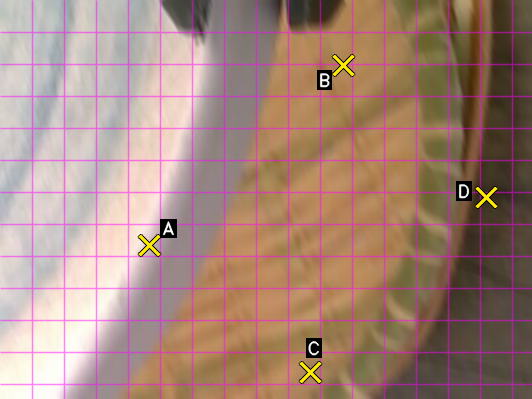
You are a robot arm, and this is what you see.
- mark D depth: 19.0cm.
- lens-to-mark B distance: 17.8cm.
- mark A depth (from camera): 8.1cm.
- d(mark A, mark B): 10.9cm.
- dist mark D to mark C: 6.4cm.
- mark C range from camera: 17.9cm.
